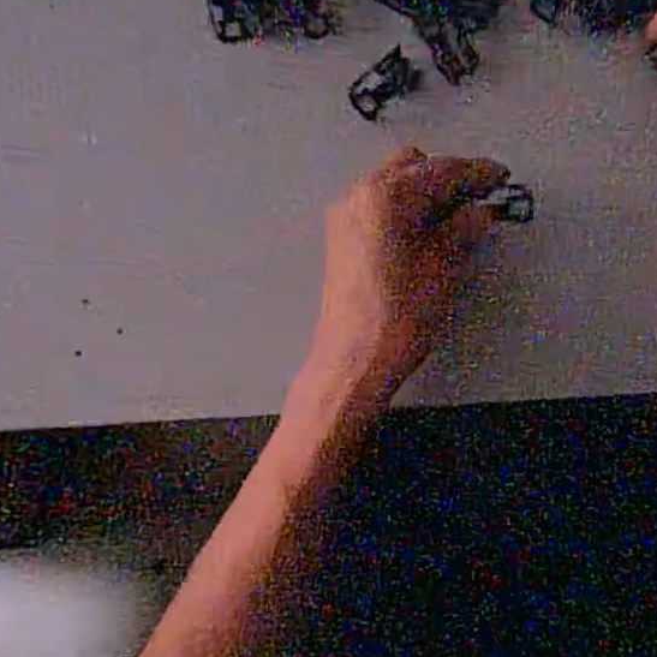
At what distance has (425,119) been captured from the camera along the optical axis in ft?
1.288

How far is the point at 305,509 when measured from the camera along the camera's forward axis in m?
0.312

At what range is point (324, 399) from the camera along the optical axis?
0.307m

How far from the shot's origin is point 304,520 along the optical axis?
1.027 feet
